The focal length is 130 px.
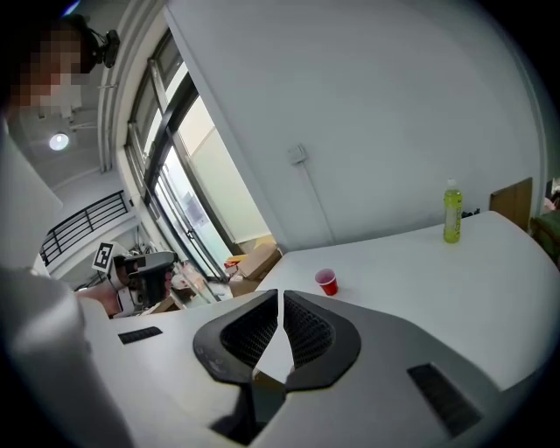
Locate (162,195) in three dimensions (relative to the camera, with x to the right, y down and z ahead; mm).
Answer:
(-2274, -568, 1981)

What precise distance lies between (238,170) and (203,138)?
2.980 feet

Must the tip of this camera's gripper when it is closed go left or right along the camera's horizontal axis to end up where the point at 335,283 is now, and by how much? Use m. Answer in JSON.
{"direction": "right", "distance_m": 0.179}

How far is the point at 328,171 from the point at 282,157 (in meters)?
0.249

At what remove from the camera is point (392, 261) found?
38.3 centimetres

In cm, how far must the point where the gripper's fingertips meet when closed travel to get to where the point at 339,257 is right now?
52.9

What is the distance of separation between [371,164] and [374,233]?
35.3 centimetres

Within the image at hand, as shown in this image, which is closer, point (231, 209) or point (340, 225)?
point (340, 225)

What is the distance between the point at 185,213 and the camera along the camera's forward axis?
184.3cm

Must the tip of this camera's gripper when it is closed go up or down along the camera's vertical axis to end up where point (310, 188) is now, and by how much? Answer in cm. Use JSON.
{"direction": "up", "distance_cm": 24.5}

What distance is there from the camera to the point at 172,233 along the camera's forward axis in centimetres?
229.6

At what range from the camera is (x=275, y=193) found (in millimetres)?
756

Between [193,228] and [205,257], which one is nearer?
[193,228]

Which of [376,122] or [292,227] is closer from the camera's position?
[376,122]

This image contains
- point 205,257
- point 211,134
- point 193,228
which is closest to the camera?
point 211,134

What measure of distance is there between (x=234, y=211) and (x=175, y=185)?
122.6 centimetres

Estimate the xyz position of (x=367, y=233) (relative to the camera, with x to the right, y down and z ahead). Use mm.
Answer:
(461, 42, 650)

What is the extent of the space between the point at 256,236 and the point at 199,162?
1.092 meters

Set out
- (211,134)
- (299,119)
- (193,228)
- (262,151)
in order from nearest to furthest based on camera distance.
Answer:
(299,119) → (262,151) → (211,134) → (193,228)

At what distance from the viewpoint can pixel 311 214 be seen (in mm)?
730

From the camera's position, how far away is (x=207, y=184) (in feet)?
4.592

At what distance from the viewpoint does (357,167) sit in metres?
0.536

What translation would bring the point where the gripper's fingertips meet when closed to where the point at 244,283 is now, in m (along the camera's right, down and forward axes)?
(-0.244, 0.339, 0.722)

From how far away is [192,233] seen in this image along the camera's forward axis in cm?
193.0

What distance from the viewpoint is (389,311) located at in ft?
0.832

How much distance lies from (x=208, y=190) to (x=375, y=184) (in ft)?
5.296

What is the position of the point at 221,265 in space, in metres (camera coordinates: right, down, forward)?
(-1.020, 0.679, 2.081)
